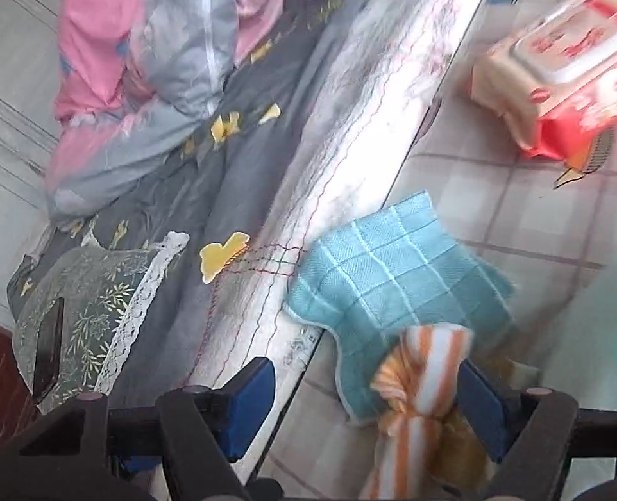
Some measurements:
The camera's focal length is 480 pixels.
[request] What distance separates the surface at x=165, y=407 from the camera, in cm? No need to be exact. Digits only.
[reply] 9
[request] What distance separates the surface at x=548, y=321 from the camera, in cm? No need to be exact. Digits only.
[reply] 28
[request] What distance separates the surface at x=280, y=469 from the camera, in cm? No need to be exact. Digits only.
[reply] 37
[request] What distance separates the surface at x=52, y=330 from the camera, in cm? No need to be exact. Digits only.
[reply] 66
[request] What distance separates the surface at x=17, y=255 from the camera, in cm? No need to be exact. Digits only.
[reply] 237
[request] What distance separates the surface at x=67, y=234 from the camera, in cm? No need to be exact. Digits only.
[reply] 120
